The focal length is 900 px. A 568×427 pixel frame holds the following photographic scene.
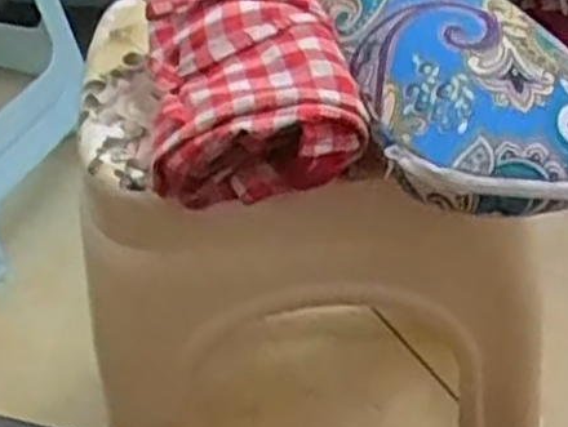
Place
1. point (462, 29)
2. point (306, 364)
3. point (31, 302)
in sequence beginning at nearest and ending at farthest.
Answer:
point (462, 29) → point (306, 364) → point (31, 302)

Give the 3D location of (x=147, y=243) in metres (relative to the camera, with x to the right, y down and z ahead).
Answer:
(-0.081, 0.018, 0.532)

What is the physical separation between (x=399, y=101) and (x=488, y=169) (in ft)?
0.204

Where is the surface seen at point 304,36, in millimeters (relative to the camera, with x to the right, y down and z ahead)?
(11, -98, 497)

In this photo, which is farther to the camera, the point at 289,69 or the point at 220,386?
the point at 220,386

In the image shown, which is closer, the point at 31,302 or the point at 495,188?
the point at 495,188

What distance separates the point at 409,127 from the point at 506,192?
2.26 inches

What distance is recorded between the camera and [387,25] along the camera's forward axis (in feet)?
1.645

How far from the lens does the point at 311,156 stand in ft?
1.505

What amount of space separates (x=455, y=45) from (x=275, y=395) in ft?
1.774

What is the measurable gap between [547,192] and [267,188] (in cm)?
14.3

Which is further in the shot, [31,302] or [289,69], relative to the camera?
[31,302]

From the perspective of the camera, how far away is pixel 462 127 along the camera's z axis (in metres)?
0.442

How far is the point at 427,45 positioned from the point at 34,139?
87.3 centimetres

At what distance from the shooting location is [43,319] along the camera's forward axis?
41.36 inches

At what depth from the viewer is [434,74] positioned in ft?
1.513

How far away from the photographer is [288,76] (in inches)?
18.61

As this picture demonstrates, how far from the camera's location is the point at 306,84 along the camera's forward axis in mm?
467

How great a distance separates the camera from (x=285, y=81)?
47.1 centimetres

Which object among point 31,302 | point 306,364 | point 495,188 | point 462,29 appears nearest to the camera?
point 495,188

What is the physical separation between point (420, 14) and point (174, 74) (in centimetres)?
14.2

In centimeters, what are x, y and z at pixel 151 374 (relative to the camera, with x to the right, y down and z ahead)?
(-8.8, 10.7, 59.1)

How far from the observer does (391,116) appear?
1.526 feet
